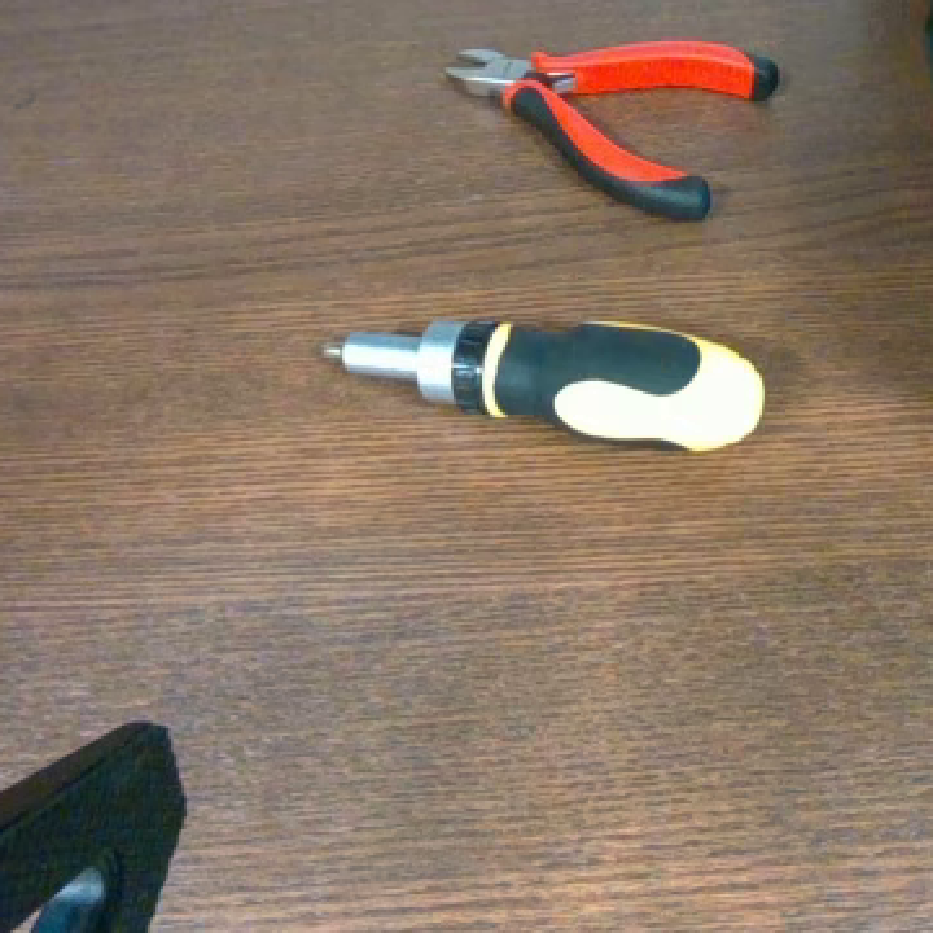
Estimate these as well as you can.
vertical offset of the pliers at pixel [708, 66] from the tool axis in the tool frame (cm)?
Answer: up by 7.0 centimetres
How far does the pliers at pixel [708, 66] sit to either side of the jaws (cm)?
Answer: right by 4.2 centimetres
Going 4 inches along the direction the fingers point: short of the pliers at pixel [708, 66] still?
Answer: yes
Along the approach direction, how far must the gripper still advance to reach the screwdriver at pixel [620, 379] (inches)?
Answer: 4.6 inches
